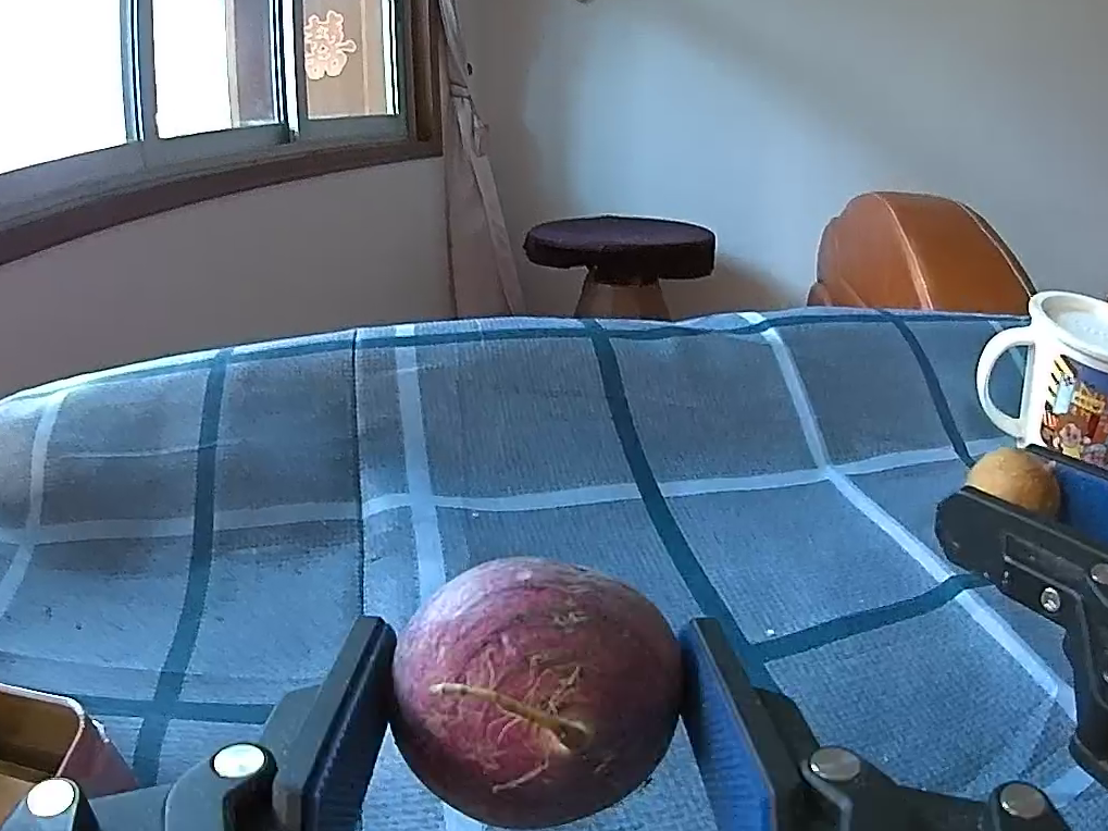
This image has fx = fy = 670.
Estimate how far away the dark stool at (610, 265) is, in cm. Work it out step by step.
Real size ≈ 54.7 cm
Opposite edges: (536, 263), (711, 270)
Size in pixels = √((711 − 536)² + (270 − 263)²) = 175 px
Distance = focal length × real size ÷ size in pixels = 670 × 54.7 ÷ 175 = 209.4 cm
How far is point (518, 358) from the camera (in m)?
0.34
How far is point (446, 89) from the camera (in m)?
2.10
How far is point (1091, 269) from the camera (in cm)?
183.4
